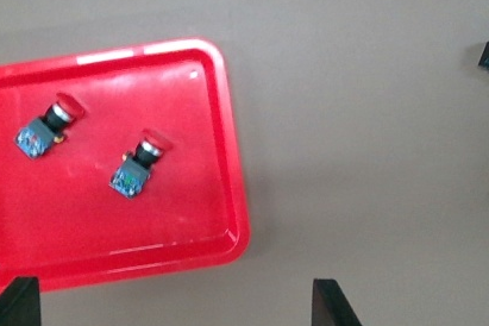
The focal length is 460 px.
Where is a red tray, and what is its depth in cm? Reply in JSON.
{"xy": [96, 263], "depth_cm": 54.9}
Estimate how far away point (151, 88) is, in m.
0.554
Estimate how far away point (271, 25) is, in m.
0.555
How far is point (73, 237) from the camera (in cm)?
55.7
